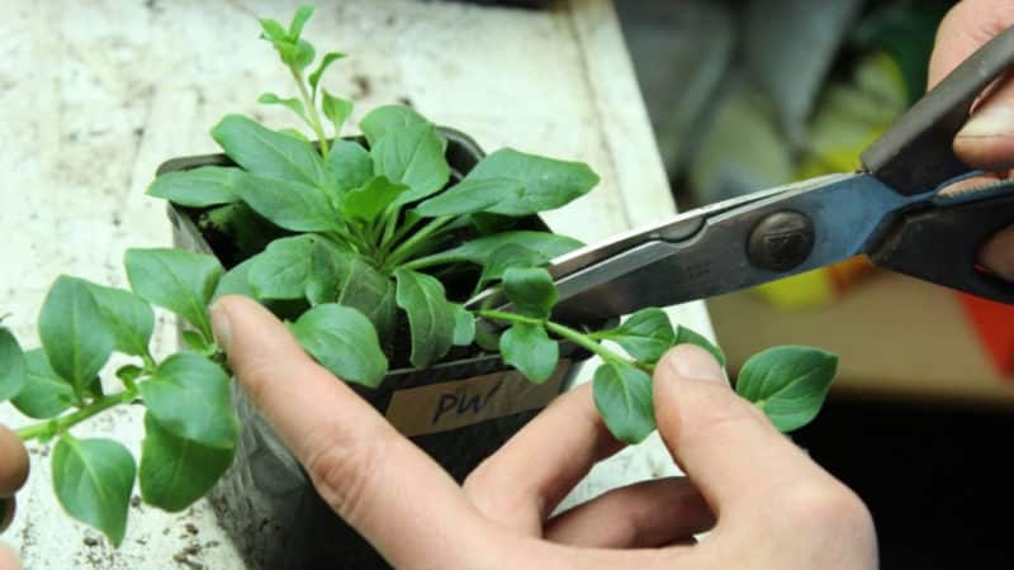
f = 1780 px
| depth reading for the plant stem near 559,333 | 33.1 cm |
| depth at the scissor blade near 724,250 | 35.4 cm |
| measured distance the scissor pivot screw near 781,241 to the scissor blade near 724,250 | 1.2 cm |
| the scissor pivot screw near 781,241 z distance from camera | 35.6 cm |
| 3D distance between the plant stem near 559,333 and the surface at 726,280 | 4.5 cm |
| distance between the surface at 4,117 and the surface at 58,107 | 1.5 cm |
